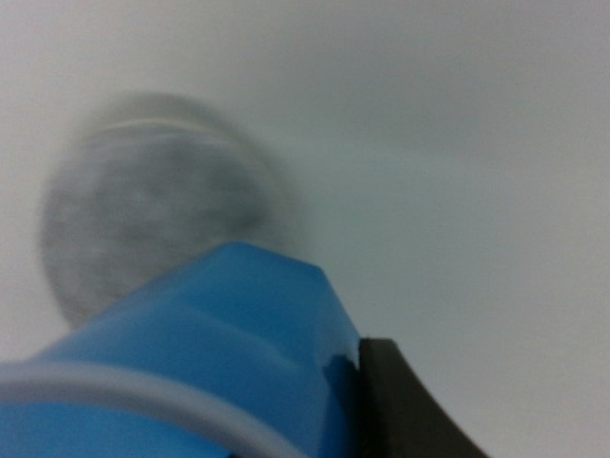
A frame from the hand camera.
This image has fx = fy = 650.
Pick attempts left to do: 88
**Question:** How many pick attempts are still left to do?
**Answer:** There are 88 pick attempts left to do.

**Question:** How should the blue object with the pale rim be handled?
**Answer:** Hold it gently but securely so that it doesn't get squeezed out of shape or dropped.

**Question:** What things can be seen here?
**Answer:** Blue object with pale rim, round grey item, dark part, whitish surface

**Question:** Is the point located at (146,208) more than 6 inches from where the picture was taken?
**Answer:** yes

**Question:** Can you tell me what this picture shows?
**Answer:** It is a blurry close-up of a blue object with a pale rim and a dark part beside it, in front of a round grey item with a light edge on a whitish surface.

